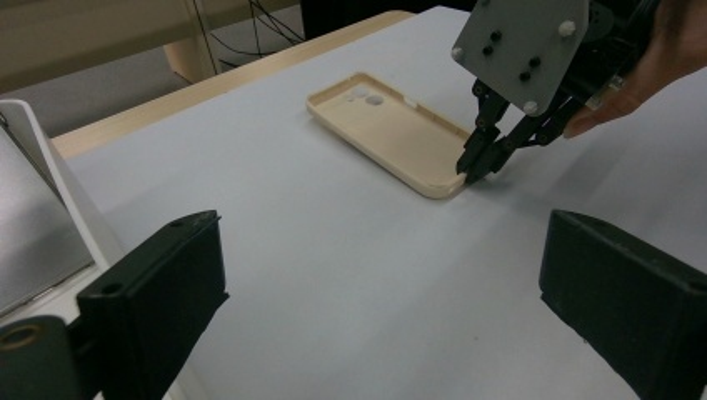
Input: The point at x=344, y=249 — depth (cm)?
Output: ~24.3 cm
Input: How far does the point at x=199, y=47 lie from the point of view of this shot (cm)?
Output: ~158.9 cm
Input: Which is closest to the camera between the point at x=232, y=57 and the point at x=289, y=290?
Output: The point at x=289, y=290
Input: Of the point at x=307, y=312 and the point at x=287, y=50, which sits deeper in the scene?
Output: The point at x=287, y=50
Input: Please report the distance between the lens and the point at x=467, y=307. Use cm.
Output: ~20.9 cm
